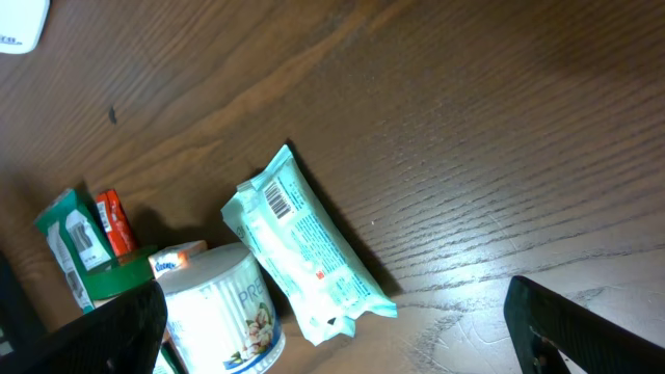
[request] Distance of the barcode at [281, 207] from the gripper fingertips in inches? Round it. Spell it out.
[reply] Six inches.
